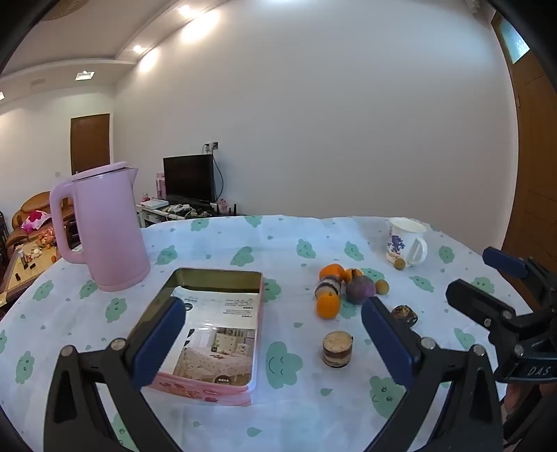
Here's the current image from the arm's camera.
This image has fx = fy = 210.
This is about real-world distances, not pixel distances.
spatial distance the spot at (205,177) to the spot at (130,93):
258 cm
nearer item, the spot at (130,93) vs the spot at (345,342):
the spot at (345,342)
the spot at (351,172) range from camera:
131 cm
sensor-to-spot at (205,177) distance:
179 cm
